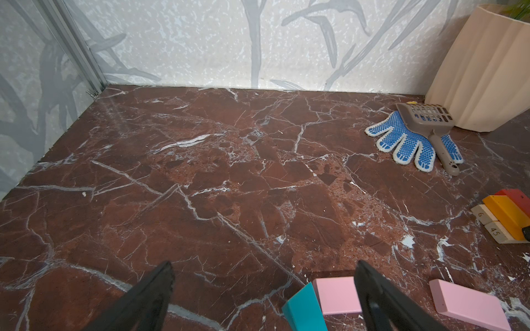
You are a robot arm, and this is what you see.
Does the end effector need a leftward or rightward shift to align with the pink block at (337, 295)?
right
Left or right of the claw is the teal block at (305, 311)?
right
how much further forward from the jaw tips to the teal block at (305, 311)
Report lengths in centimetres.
about 3.5 centimetres
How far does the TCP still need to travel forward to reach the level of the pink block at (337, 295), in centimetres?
about 5.3 centimetres
